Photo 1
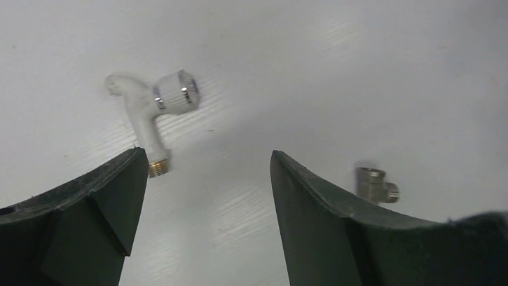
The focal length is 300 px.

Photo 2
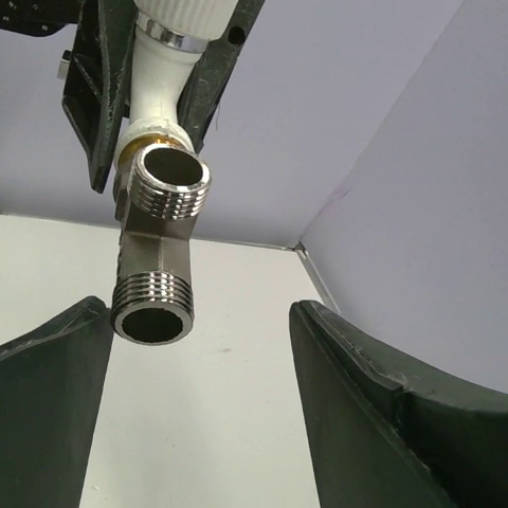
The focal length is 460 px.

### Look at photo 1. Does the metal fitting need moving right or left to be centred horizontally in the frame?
left

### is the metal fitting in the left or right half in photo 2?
left

